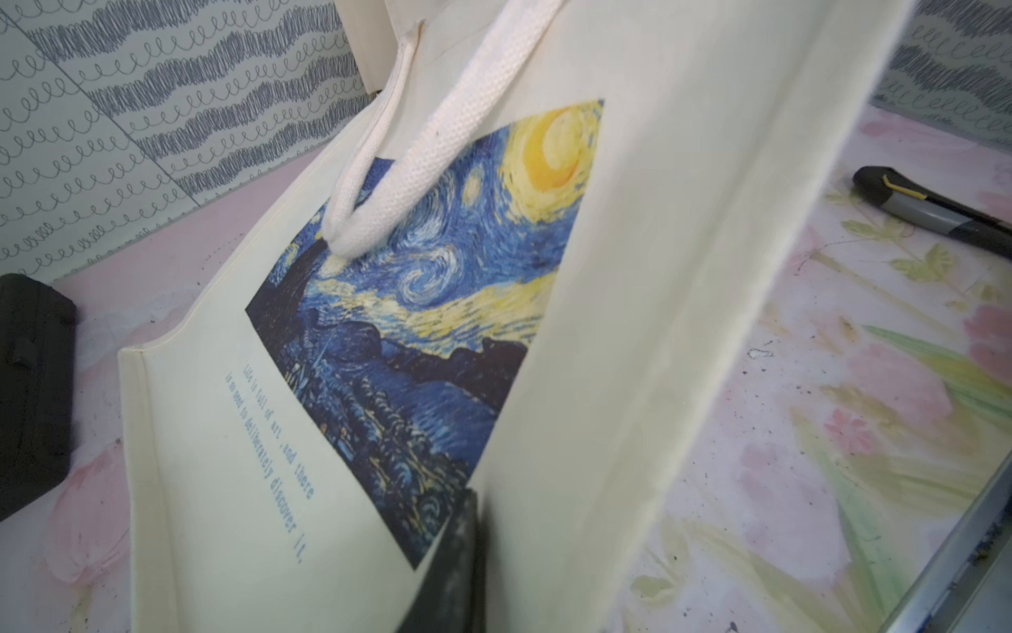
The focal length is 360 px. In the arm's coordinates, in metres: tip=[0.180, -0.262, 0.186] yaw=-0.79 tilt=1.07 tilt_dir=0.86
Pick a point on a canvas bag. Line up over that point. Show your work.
Canvas bag: at (577, 163)
Going straight down, the gripper lands at: (499, 508)
Gap right in the picture ≈ 0.029 m
Gap up in the picture ≈ 0.085 m
Picture right, in the arm's axes = (cos(yaw), sin(yaw)) = (cos(-0.79), sin(-0.79)) = (0.704, -0.710)
Picture up, in the arm's axes = (-sin(yaw), cos(yaw)) = (0.710, 0.704)
Move = gap right * picture right + gap up * picture up = 0.029 * (0.704, -0.710) + 0.085 * (0.710, 0.704) = (0.081, 0.039) m
New position = tip + move = (0.180, -0.262) + (0.081, 0.039) = (0.261, -0.223) m
Distance to move = sqrt(0.081^2 + 0.039^2) = 0.090 m
Already lined up (within 0.02 m)? 0.090 >= 0.02, so no
